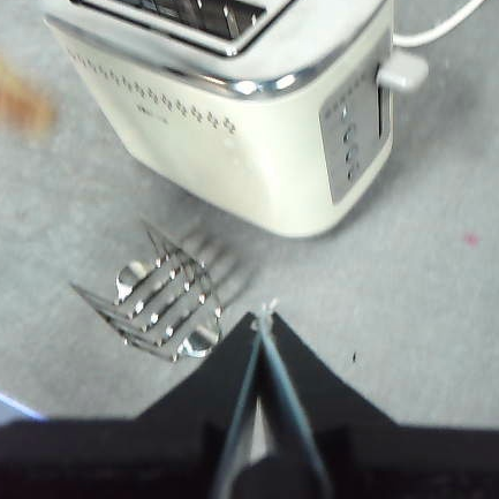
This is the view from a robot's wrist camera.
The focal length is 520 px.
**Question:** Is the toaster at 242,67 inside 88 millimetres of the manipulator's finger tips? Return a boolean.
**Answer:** false

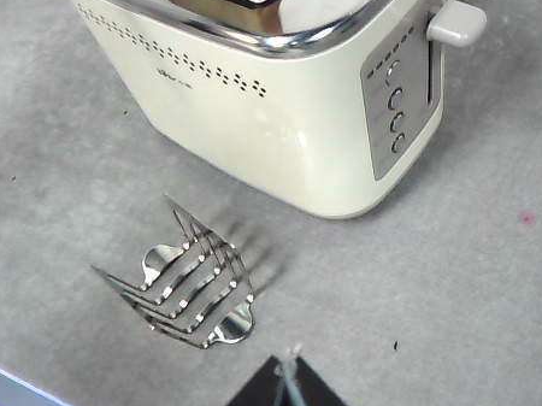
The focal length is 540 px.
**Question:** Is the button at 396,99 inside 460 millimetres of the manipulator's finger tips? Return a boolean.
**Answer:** true

